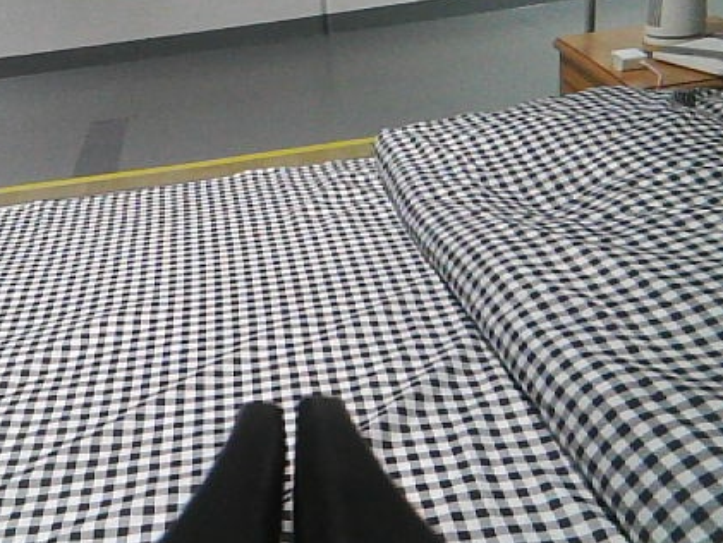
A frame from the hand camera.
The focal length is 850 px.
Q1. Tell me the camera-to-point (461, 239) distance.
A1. approximately 1.063 meters

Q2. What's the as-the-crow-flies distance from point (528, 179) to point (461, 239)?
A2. approximately 0.211 meters

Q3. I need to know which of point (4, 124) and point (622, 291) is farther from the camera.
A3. point (4, 124)

